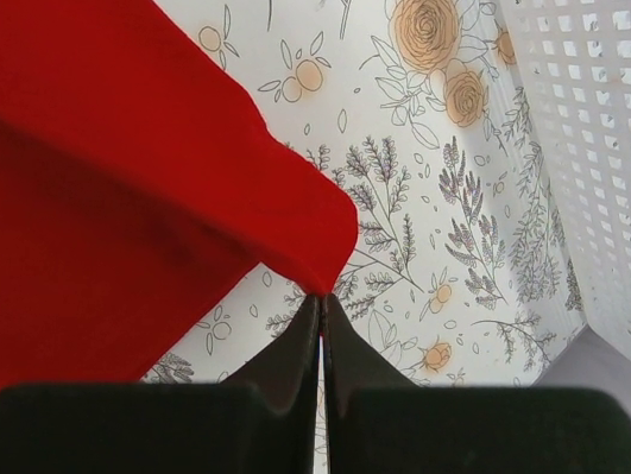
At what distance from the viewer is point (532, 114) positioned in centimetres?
24.4

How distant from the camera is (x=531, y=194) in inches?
10.76

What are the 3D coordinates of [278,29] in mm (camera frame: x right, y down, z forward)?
(-14, -81, 183)

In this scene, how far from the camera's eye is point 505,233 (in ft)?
0.886

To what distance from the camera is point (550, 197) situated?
0.926 feet

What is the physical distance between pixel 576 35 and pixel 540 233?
13.3 centimetres

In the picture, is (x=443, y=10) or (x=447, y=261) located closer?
(x=443, y=10)

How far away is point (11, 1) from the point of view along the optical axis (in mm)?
140

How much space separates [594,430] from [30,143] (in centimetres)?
17.2

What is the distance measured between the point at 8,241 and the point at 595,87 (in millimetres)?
229

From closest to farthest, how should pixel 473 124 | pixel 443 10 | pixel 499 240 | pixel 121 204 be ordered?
1. pixel 121 204
2. pixel 443 10
3. pixel 473 124
4. pixel 499 240

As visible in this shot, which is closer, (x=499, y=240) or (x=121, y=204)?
(x=121, y=204)

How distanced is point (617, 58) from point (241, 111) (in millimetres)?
141

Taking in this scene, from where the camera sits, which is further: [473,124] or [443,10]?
[473,124]

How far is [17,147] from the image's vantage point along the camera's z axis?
0.152 m

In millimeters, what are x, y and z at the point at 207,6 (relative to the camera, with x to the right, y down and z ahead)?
(-39, -83, 169)

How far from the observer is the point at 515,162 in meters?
0.261

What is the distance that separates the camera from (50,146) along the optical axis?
0.508 feet

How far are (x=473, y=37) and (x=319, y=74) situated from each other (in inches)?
3.50

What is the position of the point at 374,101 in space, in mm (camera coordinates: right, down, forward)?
(27, -61, 210)

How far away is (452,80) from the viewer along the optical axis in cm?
22.8

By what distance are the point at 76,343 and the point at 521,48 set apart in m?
0.235

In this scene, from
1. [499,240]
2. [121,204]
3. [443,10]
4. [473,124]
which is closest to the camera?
[121,204]
